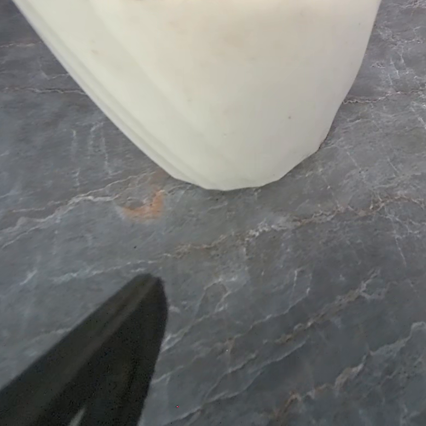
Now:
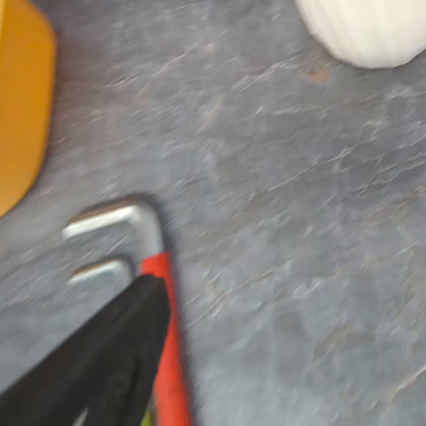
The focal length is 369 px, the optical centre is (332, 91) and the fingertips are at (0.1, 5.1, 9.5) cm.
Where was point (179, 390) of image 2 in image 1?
out of view
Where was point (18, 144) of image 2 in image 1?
out of view
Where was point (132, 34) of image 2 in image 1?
out of view
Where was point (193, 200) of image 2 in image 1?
out of view
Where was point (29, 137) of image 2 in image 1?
out of view
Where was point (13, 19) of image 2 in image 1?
out of view
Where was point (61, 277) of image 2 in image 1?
out of view
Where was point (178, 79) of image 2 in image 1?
out of view
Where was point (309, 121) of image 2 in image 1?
[115, 289]
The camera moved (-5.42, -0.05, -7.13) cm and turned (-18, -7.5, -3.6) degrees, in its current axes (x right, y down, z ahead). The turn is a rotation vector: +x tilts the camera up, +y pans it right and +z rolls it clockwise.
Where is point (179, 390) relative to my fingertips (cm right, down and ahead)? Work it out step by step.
Match in image 1: out of view, so can't triangulate
Estimated depth ≈ 18.9 cm
Right of the camera ≈ -7.8 cm
Down from the camera ≈ 14.3 cm
Offset = (right, down, depth) - fingertips = (-7.8, 14.3, 18.9) - (0.1, 5.1, 9.5) = (-7.9, 9.2, 9.4) cm
Between the fingers? no
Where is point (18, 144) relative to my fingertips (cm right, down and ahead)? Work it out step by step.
Match in image 1: out of view, so can't triangulate
Estimated depth ≈ 19.8 cm
Right of the camera ≈ -16.9 cm
Down from the camera ≈ 2.7 cm
Offset = (right, down, depth) - fingertips = (-16.9, 2.7, 19.8) - (0.1, 5.1, 9.5) = (-17.0, -2.4, 10.3) cm
Between the fingers? no
